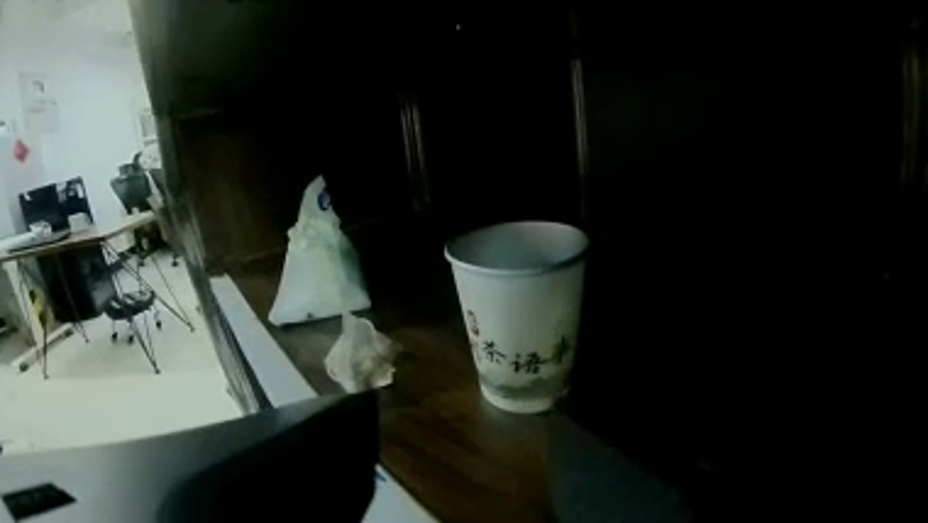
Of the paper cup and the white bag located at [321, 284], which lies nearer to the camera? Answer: paper cup
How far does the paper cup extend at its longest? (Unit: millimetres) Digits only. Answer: 96
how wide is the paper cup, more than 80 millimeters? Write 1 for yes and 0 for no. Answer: 0
